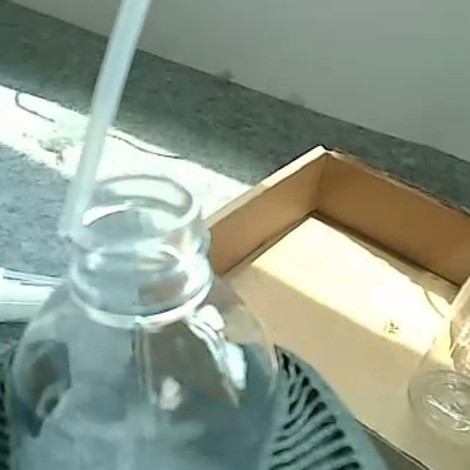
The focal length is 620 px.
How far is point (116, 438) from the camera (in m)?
0.097
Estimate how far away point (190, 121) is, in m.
0.438
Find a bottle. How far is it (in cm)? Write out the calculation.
Location: (144, 404)
Endpoints: (13, 369), (274, 369)
Size in pixels = 274 - 13 = 261 px
True size: about 4.4 cm
Distance = focal length * true size / size in pixels = 620 * 4.4 / 261 = 10.5 cm
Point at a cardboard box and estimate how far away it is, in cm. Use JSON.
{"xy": [345, 258], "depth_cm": 33.1}
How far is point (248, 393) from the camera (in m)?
0.100
